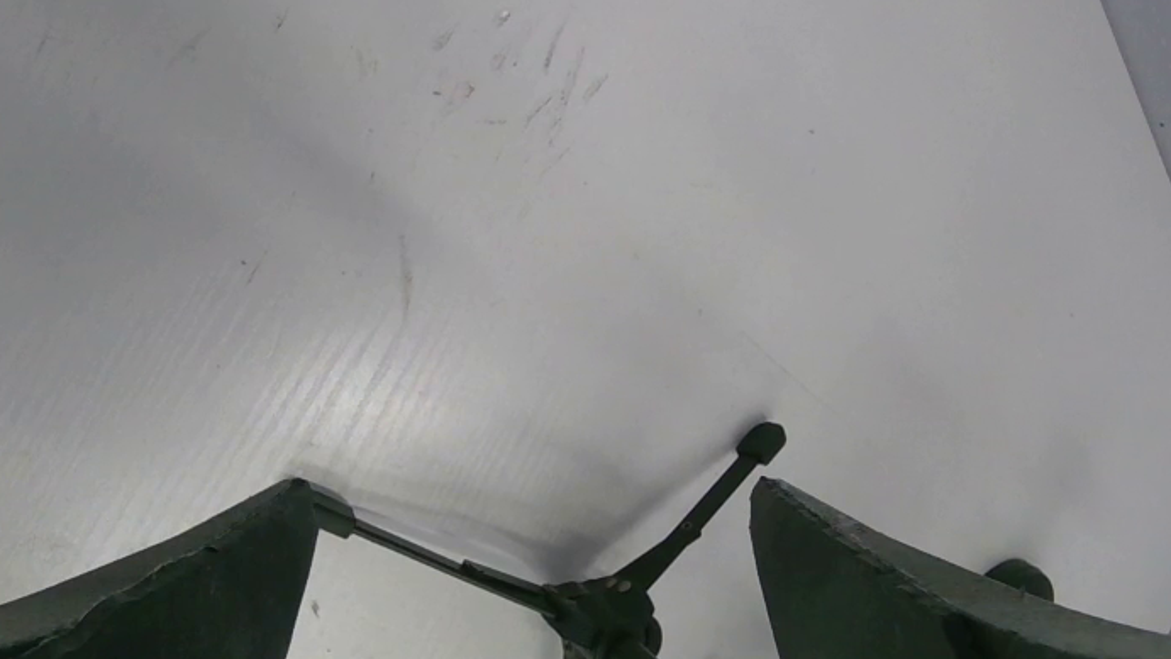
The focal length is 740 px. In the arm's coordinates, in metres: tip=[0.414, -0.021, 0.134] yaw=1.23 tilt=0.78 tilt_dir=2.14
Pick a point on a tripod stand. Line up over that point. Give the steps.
Tripod stand: pixel (595, 610)
Going straight down, the gripper lands at: (364, 380)
Gap right in the image ≈ 0.075 m
Gap up in the image ≈ -0.093 m
Image right, in the arm's axes = (cos(yaw), sin(yaw)) = (cos(1.23), sin(1.23)) = (0.334, 0.942)
Image up, in the arm's axes = (-sin(yaw), cos(yaw)) = (-0.942, 0.334)
Move = gap right × image right + gap up × image up = 0.075 × (0.334, 0.942) + (-0.093) × (-0.942, 0.334) = (0.113, 0.040) m
Target = tip + move = (0.414, -0.021) + (0.113, 0.040) = (0.527, 0.019) m
Length of the move = √(0.113² + 0.040²) = 0.120 m
Lined up before moving (within 0.02 m)? 0.120 ≥ 0.02, so no
